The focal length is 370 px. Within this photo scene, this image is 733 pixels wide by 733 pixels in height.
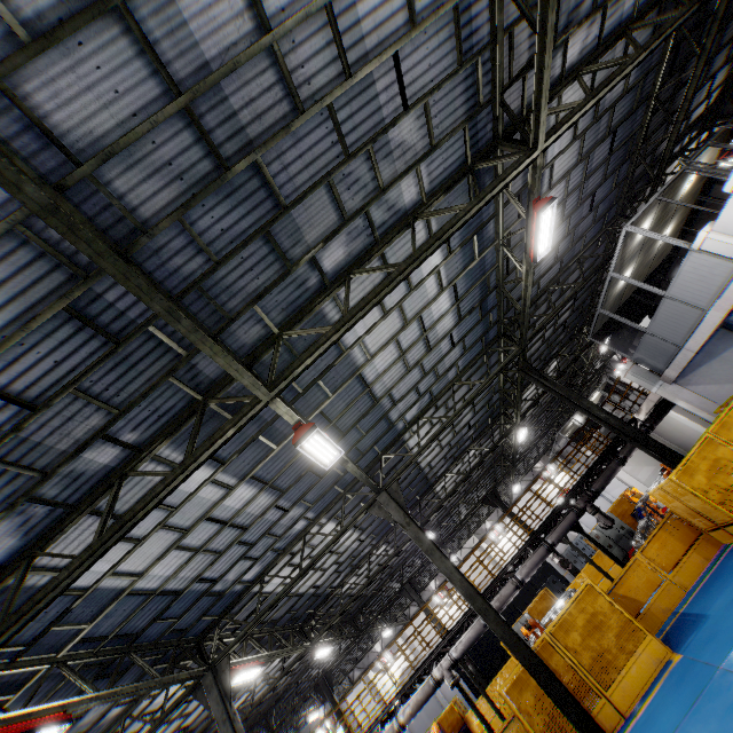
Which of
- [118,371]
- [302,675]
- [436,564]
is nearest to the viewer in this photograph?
[118,371]

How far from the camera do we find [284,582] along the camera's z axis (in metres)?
14.3

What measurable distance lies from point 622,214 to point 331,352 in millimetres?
14902

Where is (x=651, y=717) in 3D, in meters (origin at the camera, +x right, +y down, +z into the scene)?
(6.35, 7.83, 8.18)

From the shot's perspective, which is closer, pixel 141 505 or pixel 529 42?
pixel 141 505

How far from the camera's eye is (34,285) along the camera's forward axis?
4543mm

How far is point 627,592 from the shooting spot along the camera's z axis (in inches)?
464

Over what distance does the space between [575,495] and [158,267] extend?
66.7 feet

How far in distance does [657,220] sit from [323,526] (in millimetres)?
16302

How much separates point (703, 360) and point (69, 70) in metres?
20.0

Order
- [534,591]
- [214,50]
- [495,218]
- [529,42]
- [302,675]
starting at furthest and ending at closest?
1. [534,591]
2. [302,675]
3. [495,218]
4. [529,42]
5. [214,50]

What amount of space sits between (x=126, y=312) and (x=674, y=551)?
1655 centimetres

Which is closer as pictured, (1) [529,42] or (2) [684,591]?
(1) [529,42]

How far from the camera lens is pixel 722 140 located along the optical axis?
12.7 meters

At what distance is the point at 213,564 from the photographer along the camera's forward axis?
33.8 feet

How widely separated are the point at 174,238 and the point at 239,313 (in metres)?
1.62

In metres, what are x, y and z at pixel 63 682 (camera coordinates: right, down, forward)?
(-7.34, 7.64, 8.88)

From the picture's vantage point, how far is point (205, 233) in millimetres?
5492

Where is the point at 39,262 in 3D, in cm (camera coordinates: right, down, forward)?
(-397, -126, 445)

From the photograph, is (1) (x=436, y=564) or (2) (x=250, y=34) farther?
(1) (x=436, y=564)

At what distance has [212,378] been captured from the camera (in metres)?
6.98

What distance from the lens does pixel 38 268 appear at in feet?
14.7

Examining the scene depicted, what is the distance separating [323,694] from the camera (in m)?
22.7
